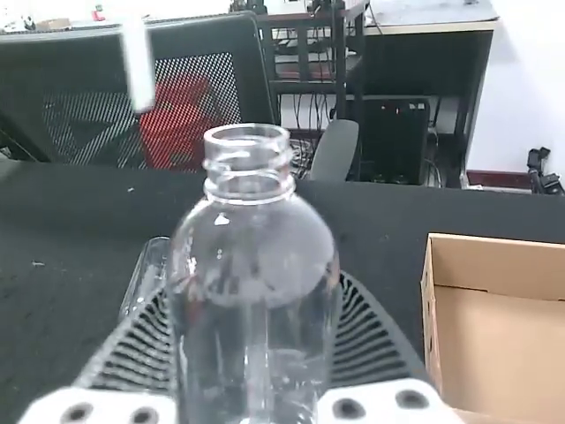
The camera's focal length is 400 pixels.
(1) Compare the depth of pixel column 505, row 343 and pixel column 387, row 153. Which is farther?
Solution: pixel column 387, row 153
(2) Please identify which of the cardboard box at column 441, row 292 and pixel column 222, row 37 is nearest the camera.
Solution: the cardboard box at column 441, row 292
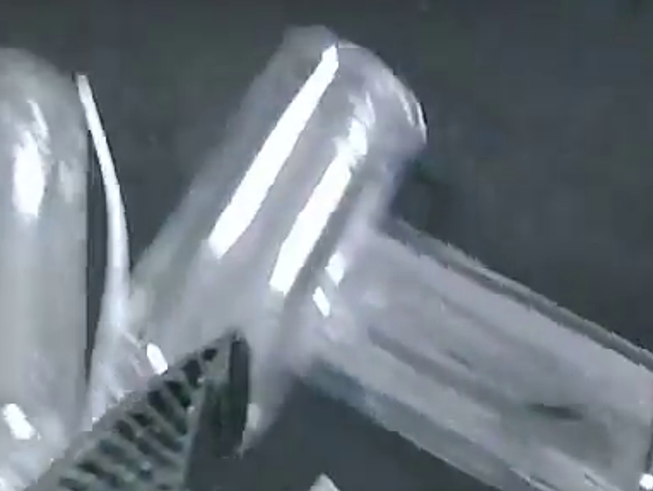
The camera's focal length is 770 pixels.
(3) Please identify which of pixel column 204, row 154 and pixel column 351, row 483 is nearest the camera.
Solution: pixel column 351, row 483
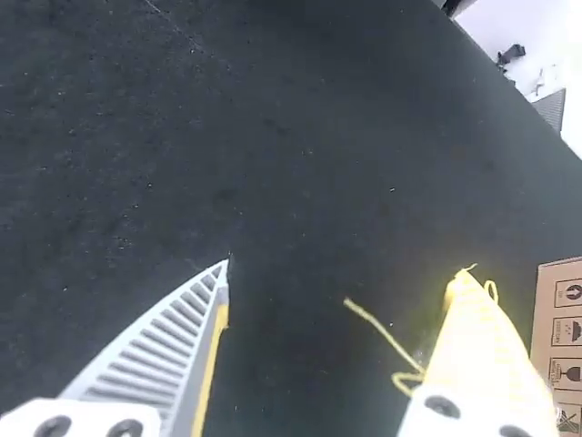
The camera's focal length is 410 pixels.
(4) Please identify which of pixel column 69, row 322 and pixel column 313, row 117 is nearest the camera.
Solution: pixel column 69, row 322
